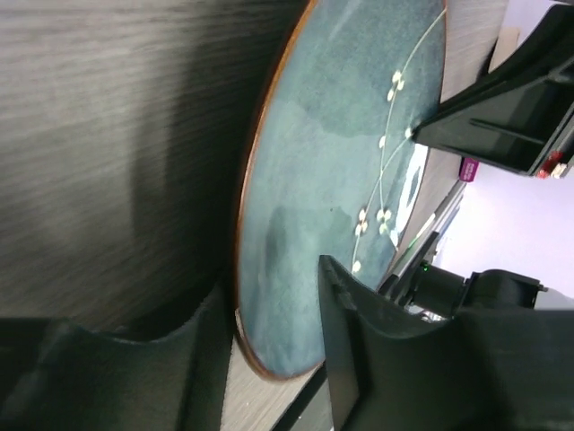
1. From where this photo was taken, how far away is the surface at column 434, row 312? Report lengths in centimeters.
Roughly 47.8 cm.
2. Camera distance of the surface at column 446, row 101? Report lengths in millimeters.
That's 251 mm.
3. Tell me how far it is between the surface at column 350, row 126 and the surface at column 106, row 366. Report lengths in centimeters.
Best guess: 16.3 cm.
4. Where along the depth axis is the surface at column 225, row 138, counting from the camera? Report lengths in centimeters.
12.3 cm from the camera.
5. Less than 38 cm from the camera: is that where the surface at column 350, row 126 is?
yes
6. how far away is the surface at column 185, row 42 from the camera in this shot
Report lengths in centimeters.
Close to 9.8 cm.
